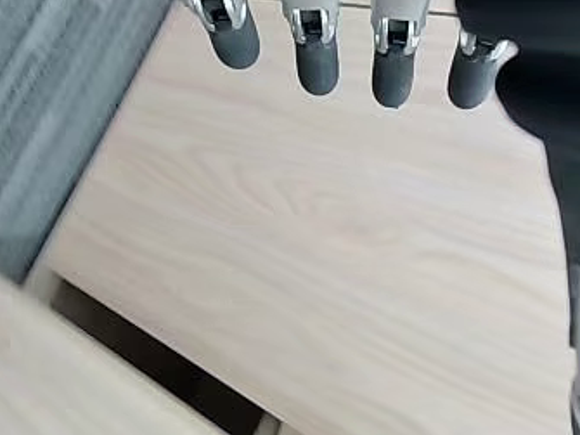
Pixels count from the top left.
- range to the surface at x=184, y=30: 72 centimetres
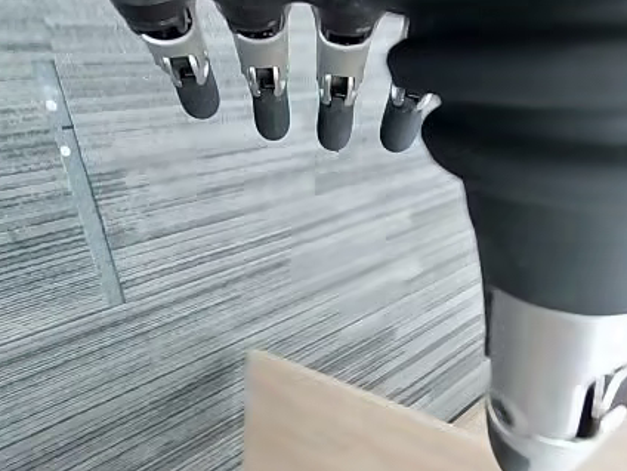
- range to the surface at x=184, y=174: 64 centimetres
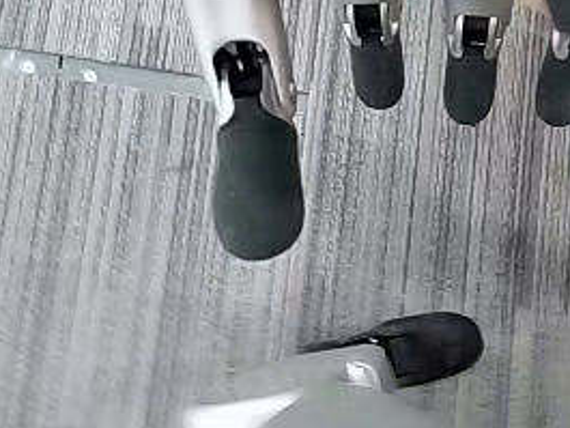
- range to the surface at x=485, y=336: 62 centimetres
